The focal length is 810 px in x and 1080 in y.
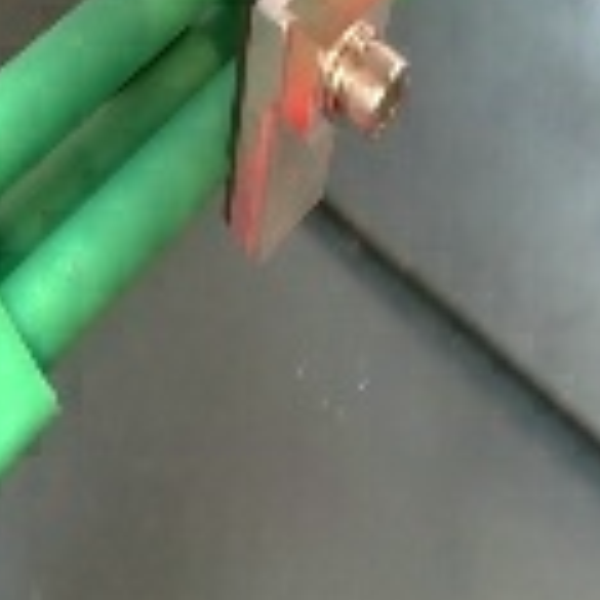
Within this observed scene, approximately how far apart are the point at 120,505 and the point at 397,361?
0.393ft

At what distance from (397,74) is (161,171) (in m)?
0.04

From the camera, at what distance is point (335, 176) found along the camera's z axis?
13.74 inches

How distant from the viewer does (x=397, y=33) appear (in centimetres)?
34.2

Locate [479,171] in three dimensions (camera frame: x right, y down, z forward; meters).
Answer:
(0.069, -0.038, 0.334)

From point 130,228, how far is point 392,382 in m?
0.21

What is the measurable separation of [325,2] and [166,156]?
0.03 meters

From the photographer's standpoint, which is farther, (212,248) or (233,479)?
(212,248)

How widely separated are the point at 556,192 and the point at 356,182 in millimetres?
76

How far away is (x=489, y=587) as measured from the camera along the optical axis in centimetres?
29.8

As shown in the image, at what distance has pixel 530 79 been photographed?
0.33 m

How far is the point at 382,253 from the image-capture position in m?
0.35

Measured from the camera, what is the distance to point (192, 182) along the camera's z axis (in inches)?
5.43

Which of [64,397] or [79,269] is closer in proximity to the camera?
[79,269]

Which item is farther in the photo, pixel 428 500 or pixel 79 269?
pixel 428 500

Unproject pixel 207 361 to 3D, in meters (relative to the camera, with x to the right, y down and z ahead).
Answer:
(-0.037, 0.018, 0.316)

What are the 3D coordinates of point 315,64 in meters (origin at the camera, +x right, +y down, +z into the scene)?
(0.002, -0.026, 0.119)

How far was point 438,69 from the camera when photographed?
0.34 m

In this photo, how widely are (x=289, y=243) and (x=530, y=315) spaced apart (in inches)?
3.81

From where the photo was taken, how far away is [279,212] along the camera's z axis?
0.14m

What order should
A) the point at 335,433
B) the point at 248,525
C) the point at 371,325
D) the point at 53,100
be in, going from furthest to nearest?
the point at 371,325 > the point at 335,433 > the point at 248,525 > the point at 53,100

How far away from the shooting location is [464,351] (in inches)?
13.45

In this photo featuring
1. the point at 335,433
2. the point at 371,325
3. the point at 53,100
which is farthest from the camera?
the point at 371,325
